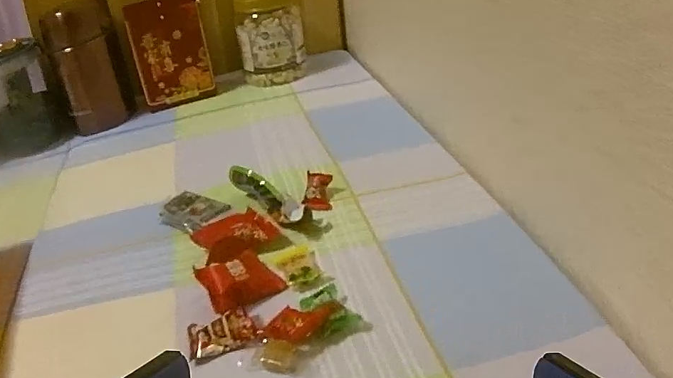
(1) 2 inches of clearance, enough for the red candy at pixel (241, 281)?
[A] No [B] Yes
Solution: [B] Yes
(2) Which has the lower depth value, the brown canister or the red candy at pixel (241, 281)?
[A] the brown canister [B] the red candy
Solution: [B] the red candy
